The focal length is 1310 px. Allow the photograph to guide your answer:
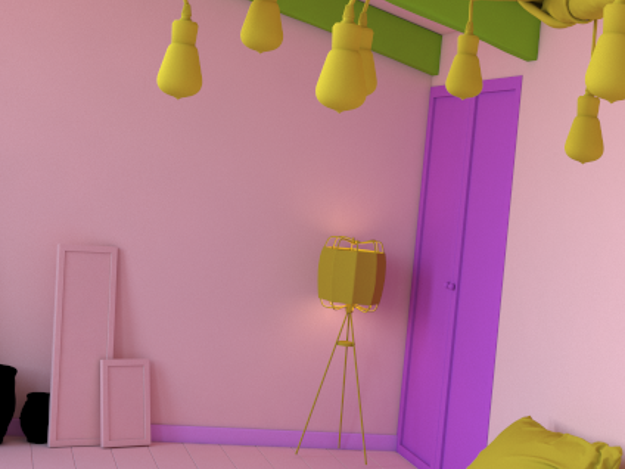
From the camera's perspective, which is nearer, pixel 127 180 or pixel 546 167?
pixel 546 167

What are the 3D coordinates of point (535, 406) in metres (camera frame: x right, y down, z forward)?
(1.19, 0.92, 7.02)

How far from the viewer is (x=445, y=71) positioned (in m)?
8.88

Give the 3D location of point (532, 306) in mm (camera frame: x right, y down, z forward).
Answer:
(1206, 389, 7150)

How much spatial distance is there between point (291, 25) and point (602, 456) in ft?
13.7

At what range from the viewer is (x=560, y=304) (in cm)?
680

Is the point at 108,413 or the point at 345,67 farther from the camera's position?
the point at 108,413

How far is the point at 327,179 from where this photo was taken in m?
9.04

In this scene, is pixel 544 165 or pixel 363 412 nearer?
pixel 544 165

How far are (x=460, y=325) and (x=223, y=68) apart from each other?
2.35 meters

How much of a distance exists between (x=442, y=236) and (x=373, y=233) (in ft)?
2.00

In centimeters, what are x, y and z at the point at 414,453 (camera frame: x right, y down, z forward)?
(70, 148, 894)

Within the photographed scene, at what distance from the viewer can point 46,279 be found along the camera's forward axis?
8650 mm

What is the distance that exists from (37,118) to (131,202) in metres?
0.82

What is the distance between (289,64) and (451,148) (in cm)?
126

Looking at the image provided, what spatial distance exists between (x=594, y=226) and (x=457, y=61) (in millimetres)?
3157

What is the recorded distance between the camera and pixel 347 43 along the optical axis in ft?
8.36

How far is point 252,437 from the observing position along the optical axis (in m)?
9.02

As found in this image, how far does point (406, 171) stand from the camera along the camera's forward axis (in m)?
9.17

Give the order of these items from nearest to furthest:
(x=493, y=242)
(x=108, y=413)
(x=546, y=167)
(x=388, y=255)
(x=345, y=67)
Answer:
(x=345, y=67)
(x=546, y=167)
(x=493, y=242)
(x=108, y=413)
(x=388, y=255)

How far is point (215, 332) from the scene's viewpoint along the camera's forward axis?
8936 mm

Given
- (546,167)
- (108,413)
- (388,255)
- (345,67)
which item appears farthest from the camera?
(388,255)

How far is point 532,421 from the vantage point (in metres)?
6.55
